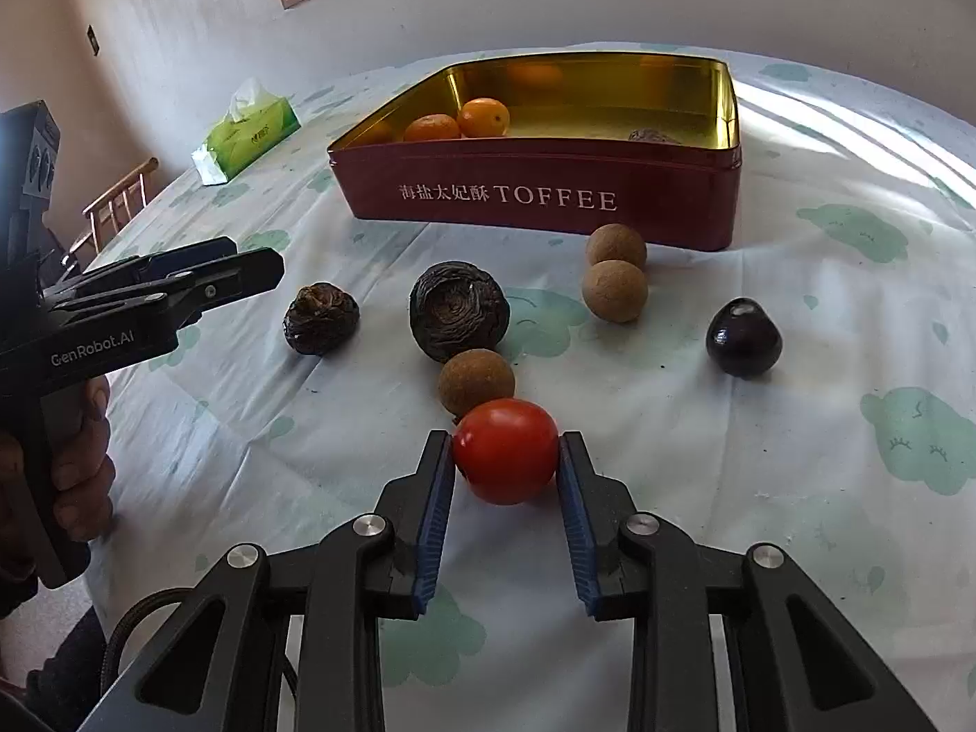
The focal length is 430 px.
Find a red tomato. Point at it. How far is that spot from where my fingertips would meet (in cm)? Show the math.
Where the fingertips would meet: pixel (508, 454), depth: about 12.9 cm
Red tomato: pixel (505, 444), depth: about 10.9 cm
Forward = object depth - fingertip depth = 10.9 - 12.9 = -2.0 cm
Right of the fingertips: about -0.1 cm
Down from the fingertips: about -0.9 cm
Straight-line distance = sqrt(forward^2 + right^2 + down^2) = sqrt((-2.0)^2 + (-0.1)^2 + (-0.9)^2) = 2.2 cm
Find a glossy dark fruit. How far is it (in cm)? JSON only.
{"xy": [743, 341], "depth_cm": 12.5}
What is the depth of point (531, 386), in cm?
15.2
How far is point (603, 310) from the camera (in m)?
0.155
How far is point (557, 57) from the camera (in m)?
0.289
